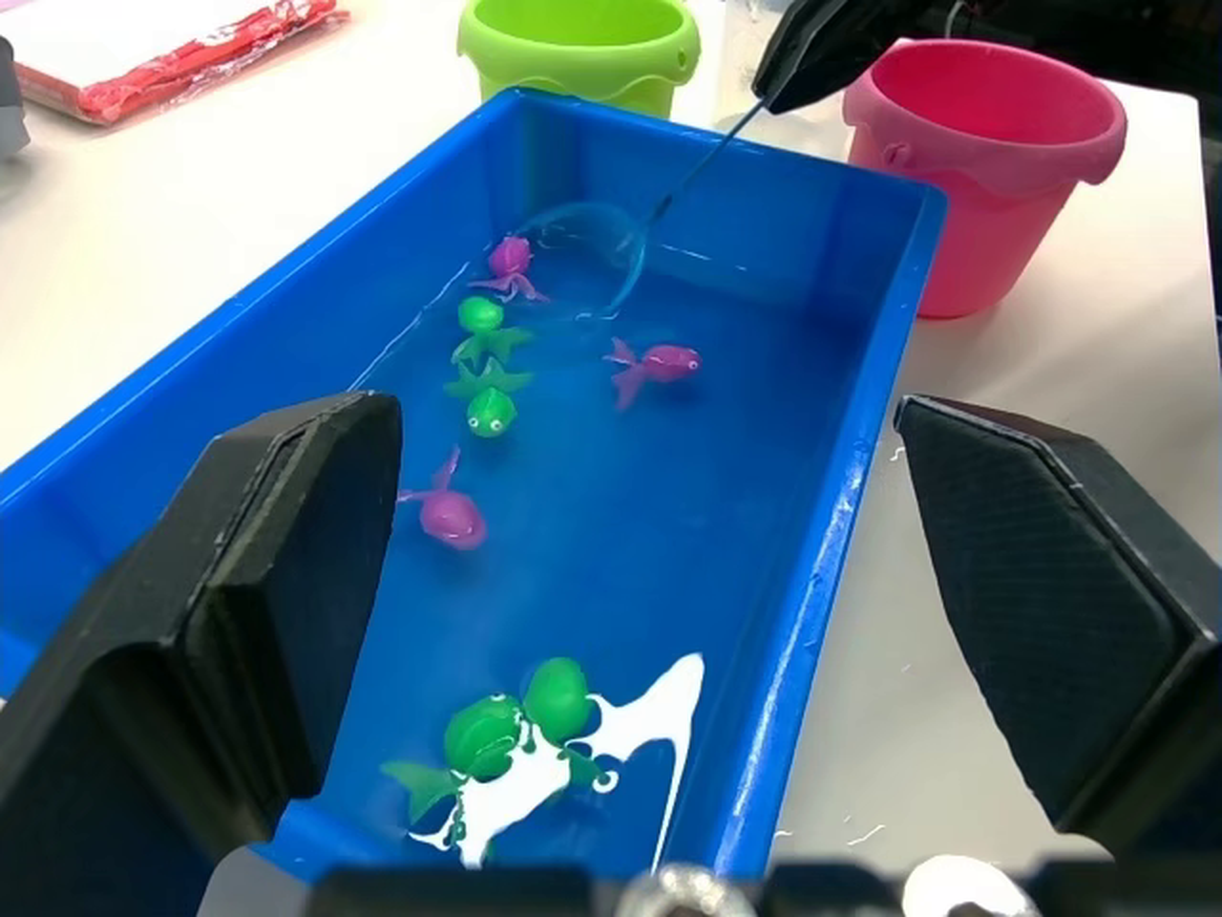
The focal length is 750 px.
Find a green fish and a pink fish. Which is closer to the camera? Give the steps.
Green fish: at (489, 411), depth ~ 27.0 cm
Pink fish: at (451, 516), depth ~ 23.9 cm
Depths: 23.9 < 27.0
Answer: pink fish
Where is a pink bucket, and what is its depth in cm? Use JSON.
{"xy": [1007, 161], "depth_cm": 27.9}
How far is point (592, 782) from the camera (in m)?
0.191
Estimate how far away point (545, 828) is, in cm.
18.4
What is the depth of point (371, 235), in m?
0.256
